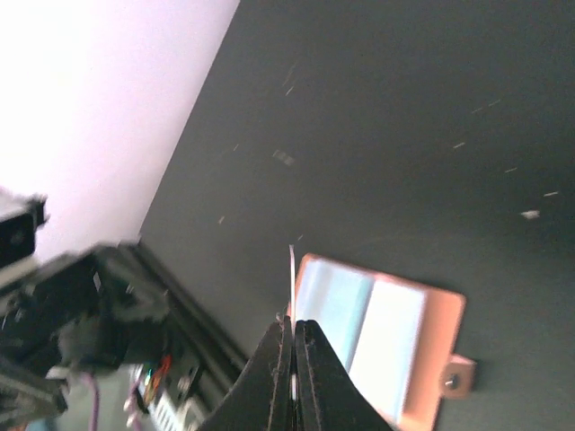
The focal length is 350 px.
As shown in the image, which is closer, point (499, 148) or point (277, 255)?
point (499, 148)

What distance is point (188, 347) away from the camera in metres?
0.447

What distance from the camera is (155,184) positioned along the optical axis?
0.735 meters

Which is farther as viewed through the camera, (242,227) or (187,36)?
(187,36)

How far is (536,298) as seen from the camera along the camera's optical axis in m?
0.223

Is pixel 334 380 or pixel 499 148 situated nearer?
pixel 334 380

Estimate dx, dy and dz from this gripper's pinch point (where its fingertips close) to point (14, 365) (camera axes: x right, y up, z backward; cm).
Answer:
(-15.2, -5.0, -9.8)

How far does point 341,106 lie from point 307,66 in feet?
0.345

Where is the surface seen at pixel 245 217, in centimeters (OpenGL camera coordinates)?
(-5.0, -0.1, -46.1)

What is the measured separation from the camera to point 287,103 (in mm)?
471

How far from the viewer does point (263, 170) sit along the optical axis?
0.465 m

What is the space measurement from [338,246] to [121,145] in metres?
0.520

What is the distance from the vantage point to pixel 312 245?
368 millimetres

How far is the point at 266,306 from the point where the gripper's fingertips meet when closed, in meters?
0.301

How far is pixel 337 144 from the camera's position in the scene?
0.386 m

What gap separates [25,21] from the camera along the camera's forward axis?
0.541 m

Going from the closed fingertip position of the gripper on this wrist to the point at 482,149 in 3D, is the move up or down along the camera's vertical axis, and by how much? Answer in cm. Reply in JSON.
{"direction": "up", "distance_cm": 8.6}

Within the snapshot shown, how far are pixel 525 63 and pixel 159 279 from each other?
0.540 metres

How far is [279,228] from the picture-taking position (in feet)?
1.343

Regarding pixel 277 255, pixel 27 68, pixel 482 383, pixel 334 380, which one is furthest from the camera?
pixel 27 68

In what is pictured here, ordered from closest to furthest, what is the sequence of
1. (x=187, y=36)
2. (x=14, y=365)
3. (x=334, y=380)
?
(x=334, y=380), (x=14, y=365), (x=187, y=36)

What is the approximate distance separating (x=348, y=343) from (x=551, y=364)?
0.454ft

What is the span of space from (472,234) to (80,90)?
651 mm

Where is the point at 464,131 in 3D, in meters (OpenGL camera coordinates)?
(0.150, 0.071, -0.289)

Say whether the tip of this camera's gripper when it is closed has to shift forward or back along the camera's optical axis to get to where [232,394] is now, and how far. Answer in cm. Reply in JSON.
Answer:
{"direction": "back", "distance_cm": 3.8}

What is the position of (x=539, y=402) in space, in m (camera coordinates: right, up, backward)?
(0.153, -0.111, -0.208)

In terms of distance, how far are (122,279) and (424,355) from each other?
0.792 ft
